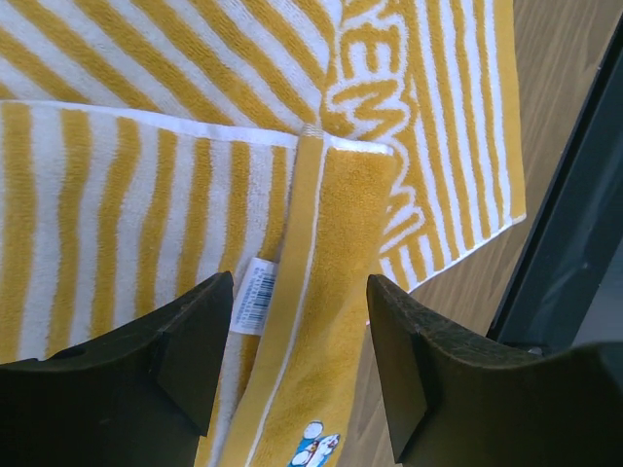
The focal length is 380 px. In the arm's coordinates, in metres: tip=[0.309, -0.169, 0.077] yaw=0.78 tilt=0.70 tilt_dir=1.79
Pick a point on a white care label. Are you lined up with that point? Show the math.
White care label: at (251, 302)
Going straight down, the gripper lands at: (283, 264)
Error right in the image ≈ -0.015 m
Error up in the image ≈ -0.016 m
Image right, in the arm's axes = (cos(yaw), sin(yaw)) = (cos(0.78), sin(0.78)) = (0.711, 0.703)
Image up, in the arm's axes = (-sin(yaw), cos(yaw)) = (-0.703, 0.711)
Move = error right × image right + error up × image up = -0.015 × (0.711, 0.703) + (-0.016) × (-0.703, 0.711) = (0.001, -0.022) m
New position = tip + move = (0.309, -0.169) + (0.001, -0.022) = (0.310, -0.191) m
Length of the move = √(0.001² + (-0.022)²) = 0.022 m
Lined up (within 0.02 m)? 0.022 ≥ 0.02, so no
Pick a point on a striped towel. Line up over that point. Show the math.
Striped towel: at (132, 199)
Going straight down, the gripper lands at: (283, 264)
Error right in the image ≈ -0.057 m
Error up in the image ≈ 0.029 m
Image right, in the arm's axes = (cos(yaw), sin(yaw)) = (cos(0.78), sin(0.78)) = (0.711, 0.703)
Image up, in the arm's axes = (-sin(yaw), cos(yaw)) = (-0.703, 0.711)
Move = error right × image right + error up × image up = -0.057 × (0.711, 0.703) + 0.029 × (-0.703, 0.711) = (-0.061, -0.019) m
New position = tip + move = (0.309, -0.169) + (-0.061, -0.019) = (0.248, -0.188) m
Length of the move = √((-0.061)² + (-0.019)²) = 0.064 m
Lined up before the move (within 0.02 m)? 0.064 ≥ 0.02, so no
